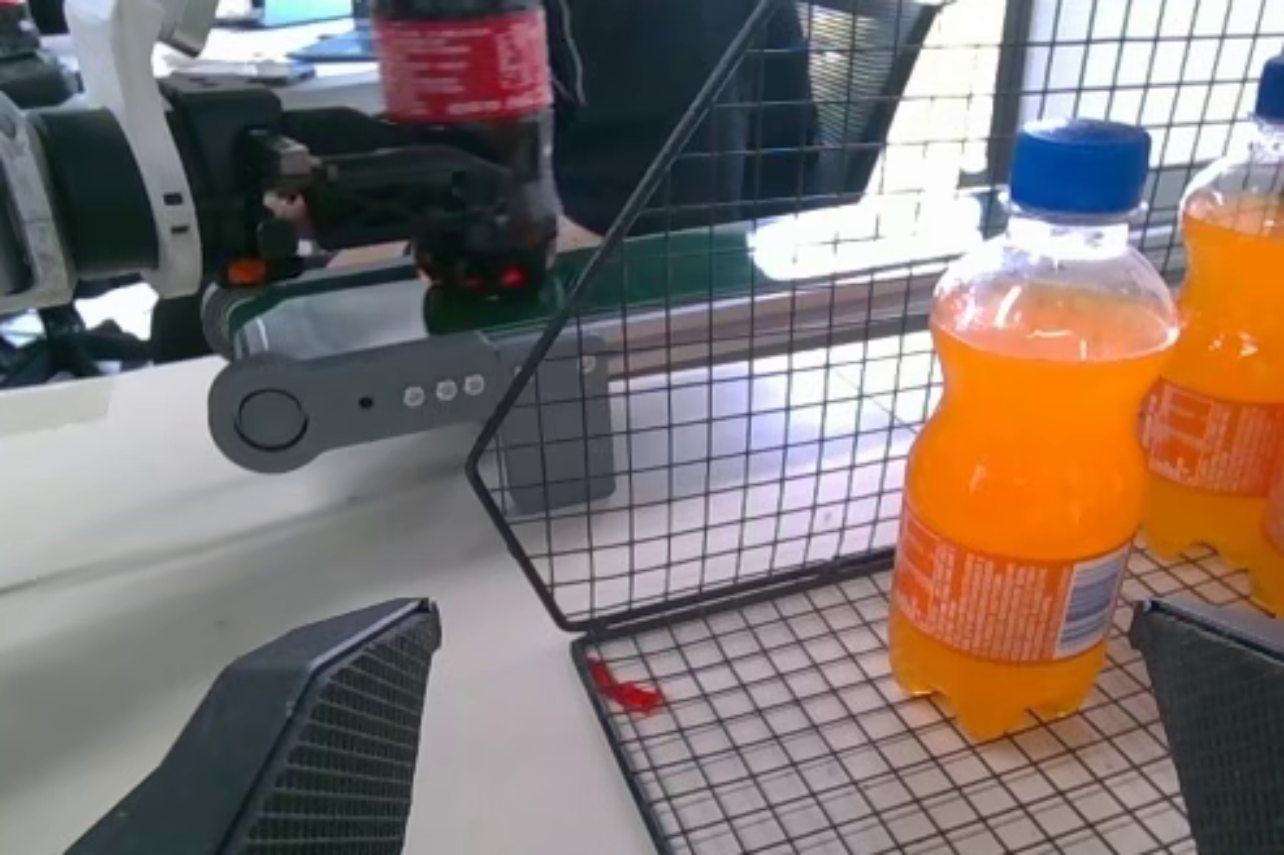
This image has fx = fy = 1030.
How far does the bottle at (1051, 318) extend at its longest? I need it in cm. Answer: ~16.2cm
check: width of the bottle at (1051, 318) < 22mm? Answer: no
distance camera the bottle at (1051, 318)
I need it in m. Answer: ~0.236m
